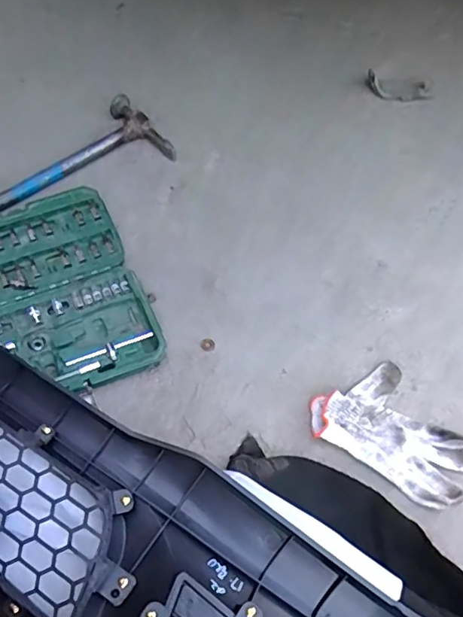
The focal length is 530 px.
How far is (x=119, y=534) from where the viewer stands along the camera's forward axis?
48.8 cm

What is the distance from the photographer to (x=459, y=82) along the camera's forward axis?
0.987 m

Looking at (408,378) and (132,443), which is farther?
(408,378)

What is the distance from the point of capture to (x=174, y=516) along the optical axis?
0.504 m

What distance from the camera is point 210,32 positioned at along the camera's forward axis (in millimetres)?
1038

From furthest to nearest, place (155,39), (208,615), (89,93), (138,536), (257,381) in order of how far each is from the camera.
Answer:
(155,39) > (89,93) > (257,381) > (138,536) > (208,615)

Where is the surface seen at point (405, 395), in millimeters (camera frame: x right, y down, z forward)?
(204, 107, 658)

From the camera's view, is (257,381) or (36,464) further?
(257,381)

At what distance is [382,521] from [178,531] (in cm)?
20.8

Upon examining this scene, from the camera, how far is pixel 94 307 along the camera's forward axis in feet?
2.134

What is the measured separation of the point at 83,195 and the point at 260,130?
325 millimetres

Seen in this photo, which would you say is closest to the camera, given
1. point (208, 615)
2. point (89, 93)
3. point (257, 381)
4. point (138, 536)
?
point (208, 615)

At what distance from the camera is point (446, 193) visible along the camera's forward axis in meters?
0.856

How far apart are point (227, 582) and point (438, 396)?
0.343 metres

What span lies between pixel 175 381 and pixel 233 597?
25.7cm

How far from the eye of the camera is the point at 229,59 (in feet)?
3.308

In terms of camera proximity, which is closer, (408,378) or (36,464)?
(36,464)

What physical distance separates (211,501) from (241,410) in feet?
0.430

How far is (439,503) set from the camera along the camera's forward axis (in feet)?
1.909

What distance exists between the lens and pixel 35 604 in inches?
16.90

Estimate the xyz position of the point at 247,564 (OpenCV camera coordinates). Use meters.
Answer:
(0.016, 0.250, 0.495)

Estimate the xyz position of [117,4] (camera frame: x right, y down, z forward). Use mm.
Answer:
(-208, -526, 1018)

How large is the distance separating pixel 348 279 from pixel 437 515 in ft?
1.054
